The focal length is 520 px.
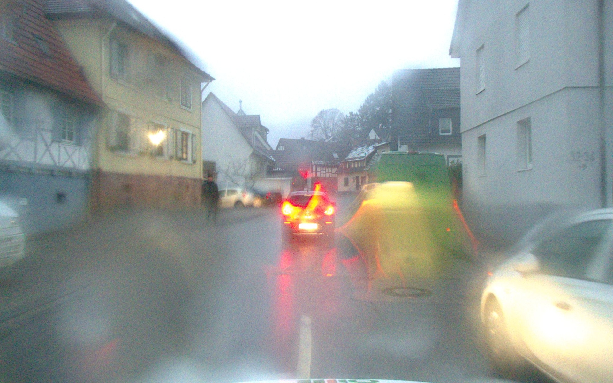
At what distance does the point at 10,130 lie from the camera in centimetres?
859

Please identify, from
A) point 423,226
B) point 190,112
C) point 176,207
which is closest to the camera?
point 423,226

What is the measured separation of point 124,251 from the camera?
1203cm

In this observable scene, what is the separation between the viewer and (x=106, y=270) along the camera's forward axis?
9.50 metres

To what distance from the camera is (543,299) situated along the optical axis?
12.6 feet

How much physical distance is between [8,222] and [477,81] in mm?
14238

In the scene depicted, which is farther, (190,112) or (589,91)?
(190,112)

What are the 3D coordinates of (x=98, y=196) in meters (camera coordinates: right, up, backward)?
(-8.08, -0.30, -19.54)

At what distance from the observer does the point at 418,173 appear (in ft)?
42.5

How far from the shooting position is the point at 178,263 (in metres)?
10.5

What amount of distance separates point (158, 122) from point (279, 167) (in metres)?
34.8

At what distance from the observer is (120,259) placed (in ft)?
35.3

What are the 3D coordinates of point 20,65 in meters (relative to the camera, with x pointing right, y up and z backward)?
(-8.85, 3.57, -15.67)

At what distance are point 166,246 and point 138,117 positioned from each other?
36.2 feet

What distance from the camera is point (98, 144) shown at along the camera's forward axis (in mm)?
19645

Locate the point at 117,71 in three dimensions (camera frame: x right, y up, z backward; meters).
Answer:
(-7.87, 4.53, -20.93)

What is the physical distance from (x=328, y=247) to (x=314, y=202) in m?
1.27

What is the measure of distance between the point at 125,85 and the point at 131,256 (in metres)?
12.3

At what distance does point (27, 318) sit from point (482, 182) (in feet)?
45.7

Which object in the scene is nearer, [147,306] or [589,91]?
[147,306]

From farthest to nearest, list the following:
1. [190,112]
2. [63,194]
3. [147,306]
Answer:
1. [190,112]
2. [63,194]
3. [147,306]

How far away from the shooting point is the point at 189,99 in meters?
28.1
